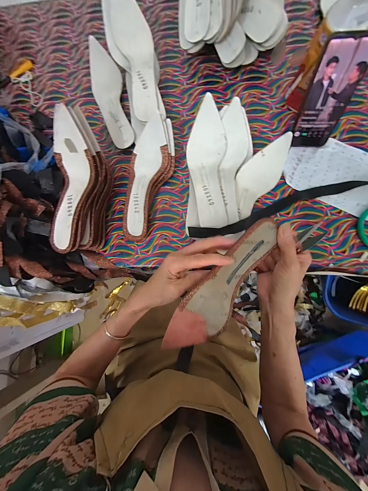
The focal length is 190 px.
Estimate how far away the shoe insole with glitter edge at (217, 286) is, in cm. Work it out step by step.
Edges: (262, 219), (180, 348)
Physical span ≈ 21.7 cm
Span in pixels = √((262 - 180)² + (348 - 219)²) = 153 px
Depth = focal length · physical span / span in pixels = 190 · 21.7 / 153 = 26.9 cm
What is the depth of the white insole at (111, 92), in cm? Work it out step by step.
Edges: (95, 38), (118, 149)
Physical span ≈ 26.5 cm
Span in pixels = √((118 - 95)² + (149 - 38)²) = 113 px
Depth = focal length · physical span / span in pixels = 190 · 26.5 / 113 = 44.6 cm
